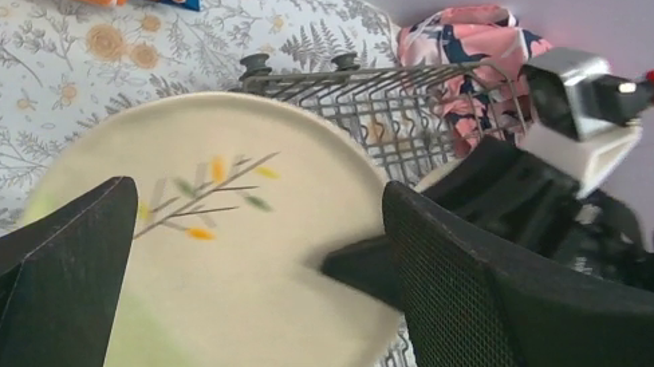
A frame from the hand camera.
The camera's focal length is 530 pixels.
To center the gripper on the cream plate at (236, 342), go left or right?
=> Left
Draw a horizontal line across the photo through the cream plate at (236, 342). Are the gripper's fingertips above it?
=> Yes
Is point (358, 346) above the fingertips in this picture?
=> No
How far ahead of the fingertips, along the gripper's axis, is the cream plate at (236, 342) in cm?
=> Around 1.4 cm
